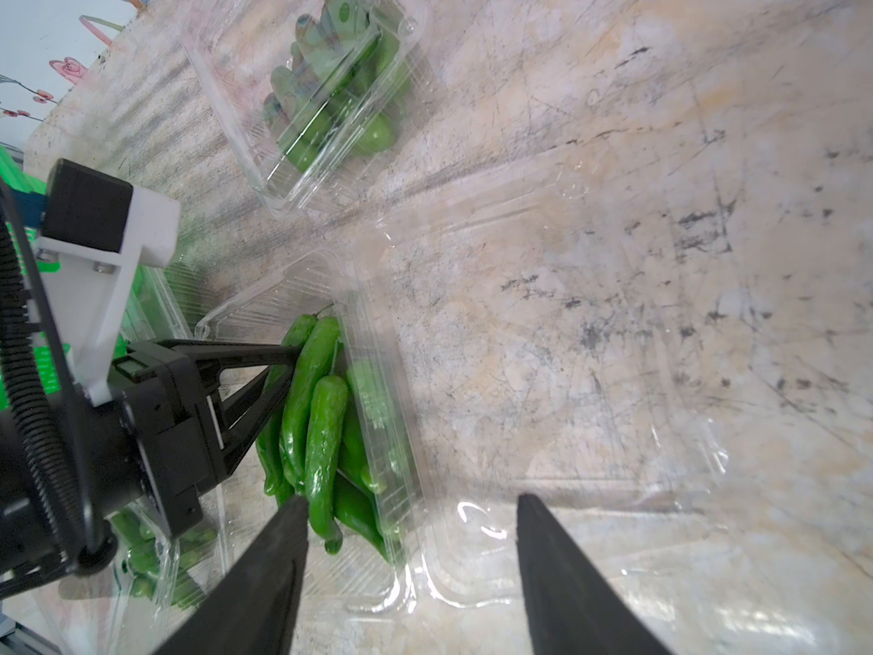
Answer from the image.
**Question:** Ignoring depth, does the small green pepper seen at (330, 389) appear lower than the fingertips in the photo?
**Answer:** No

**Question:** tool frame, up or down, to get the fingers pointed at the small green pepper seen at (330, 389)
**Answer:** Down

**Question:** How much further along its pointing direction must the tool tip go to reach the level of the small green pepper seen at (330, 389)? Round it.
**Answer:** Roughly 11 centimetres

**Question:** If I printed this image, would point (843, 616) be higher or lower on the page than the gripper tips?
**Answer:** Lower

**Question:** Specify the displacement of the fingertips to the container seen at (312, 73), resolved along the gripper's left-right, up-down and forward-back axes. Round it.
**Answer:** Left 7 centimetres, then up 11 centimetres, then forward 22 centimetres

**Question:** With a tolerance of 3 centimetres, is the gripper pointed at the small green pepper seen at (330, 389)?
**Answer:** No

